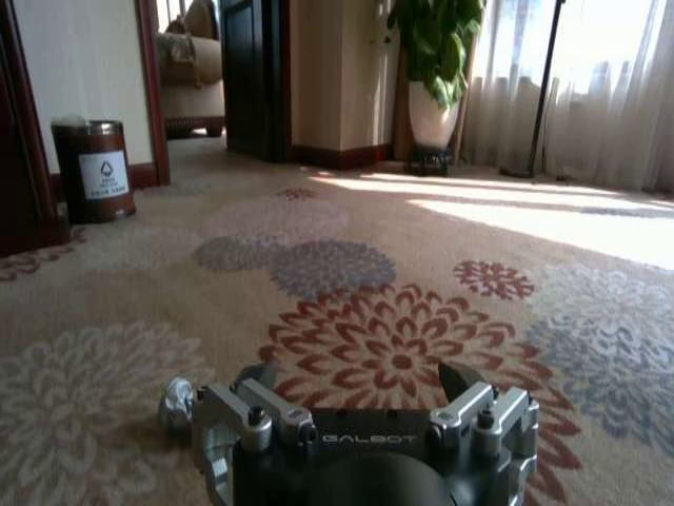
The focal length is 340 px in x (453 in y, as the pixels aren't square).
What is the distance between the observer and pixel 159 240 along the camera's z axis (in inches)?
44.25

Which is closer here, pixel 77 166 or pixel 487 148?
pixel 77 166

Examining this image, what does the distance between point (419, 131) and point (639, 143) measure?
1.211m

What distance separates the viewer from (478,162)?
2.546 m

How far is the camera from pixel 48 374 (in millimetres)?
586

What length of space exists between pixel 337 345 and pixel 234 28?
239.3cm

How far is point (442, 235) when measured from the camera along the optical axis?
3.965 feet

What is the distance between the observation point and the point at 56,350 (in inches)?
25.21

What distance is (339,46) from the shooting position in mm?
2067

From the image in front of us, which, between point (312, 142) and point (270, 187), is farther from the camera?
point (312, 142)

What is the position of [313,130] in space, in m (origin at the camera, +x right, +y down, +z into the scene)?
(-0.184, -0.634, 2.315)

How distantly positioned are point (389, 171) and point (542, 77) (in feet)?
3.599

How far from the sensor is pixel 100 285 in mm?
859

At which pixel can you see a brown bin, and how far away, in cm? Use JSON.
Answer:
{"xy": [95, 170], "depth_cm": 120.4}

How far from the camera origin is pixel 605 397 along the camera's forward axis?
55.9cm

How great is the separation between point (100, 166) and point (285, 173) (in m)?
1.034

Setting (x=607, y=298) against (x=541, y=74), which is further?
(x=541, y=74)

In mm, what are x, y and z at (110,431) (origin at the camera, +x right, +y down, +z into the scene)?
(-335, 194, 490)
